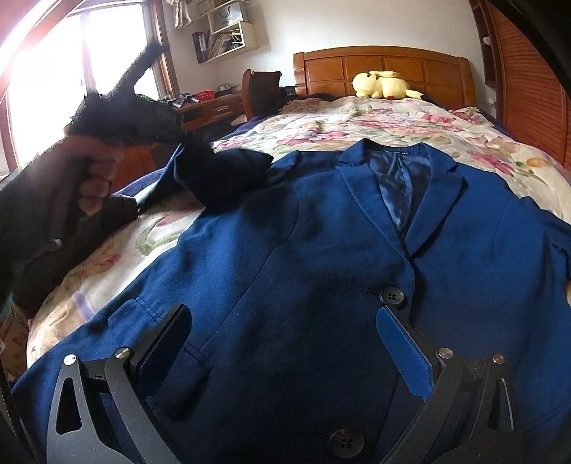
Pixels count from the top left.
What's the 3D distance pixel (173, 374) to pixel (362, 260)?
169mm

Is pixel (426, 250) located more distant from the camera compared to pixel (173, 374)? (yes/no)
Yes

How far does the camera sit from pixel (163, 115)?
158mm

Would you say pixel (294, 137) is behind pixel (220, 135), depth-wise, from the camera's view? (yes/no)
No

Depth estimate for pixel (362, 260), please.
178mm

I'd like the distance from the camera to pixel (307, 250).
197mm

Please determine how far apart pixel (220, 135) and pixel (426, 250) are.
1578mm

